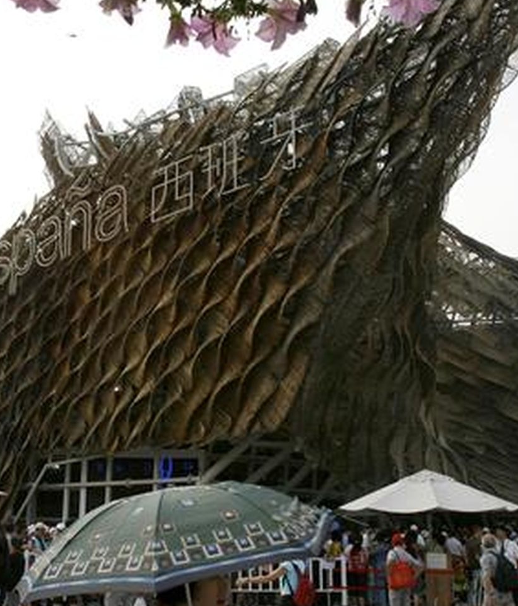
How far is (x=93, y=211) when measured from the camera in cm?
3313

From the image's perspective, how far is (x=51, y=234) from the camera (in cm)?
3489

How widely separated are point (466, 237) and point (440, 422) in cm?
940

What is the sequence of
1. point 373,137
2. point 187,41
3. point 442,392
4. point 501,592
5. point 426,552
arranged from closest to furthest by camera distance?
point 187,41, point 501,592, point 426,552, point 373,137, point 442,392

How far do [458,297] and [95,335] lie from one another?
60.9ft

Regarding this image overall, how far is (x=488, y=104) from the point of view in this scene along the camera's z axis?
28228mm

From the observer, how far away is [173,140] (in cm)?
3187

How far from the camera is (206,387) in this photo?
27813mm

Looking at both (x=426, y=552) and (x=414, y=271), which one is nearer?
(x=426, y=552)

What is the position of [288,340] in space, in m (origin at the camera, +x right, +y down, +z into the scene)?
(0.83, 1.07, 26.68)

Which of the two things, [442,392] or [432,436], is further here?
[442,392]

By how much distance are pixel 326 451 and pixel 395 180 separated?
8238 millimetres

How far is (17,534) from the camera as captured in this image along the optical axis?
20819 mm

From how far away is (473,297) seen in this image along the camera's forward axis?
43280 millimetres

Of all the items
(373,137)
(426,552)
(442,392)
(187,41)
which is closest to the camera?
(187,41)

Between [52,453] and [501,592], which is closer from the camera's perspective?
[501,592]

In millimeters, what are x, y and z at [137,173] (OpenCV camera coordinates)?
(-4179, -4438, 32171)

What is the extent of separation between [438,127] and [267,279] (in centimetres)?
650

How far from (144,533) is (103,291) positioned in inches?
1126

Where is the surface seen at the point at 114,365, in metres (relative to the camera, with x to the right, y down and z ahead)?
(-4.71, 2.03, 30.55)

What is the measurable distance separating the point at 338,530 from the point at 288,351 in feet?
17.0

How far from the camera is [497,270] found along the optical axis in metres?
45.3

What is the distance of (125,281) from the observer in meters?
31.3
